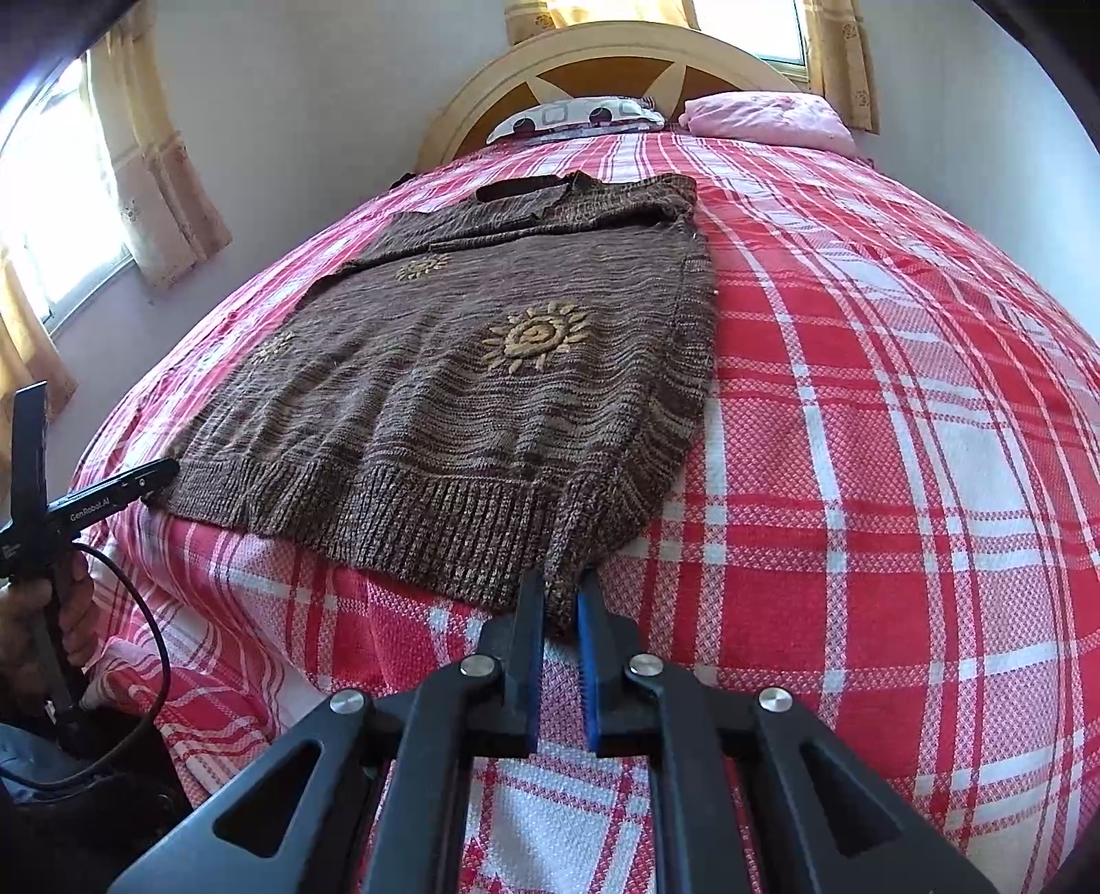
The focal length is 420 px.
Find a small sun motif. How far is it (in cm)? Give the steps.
Location: (533, 336)
Opposite edges: (482, 361), (587, 318)
Span in the image = √((587 - 482)² + (361 - 318)²) = 113 px
True span ≈ 5.5 cm
Distance from the camera = focal length × true span / span in the image = 420 × 5.5 / 113 = 20.4 cm
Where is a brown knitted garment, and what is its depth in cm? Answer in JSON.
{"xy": [479, 405], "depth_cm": 17.9}
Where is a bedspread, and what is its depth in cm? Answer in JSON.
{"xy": [876, 532], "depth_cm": 10.9}
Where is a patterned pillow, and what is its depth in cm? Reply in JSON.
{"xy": [586, 113], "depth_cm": 106.2}
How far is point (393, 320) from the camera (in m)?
0.268
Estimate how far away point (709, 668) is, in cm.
10.4
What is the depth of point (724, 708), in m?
0.062
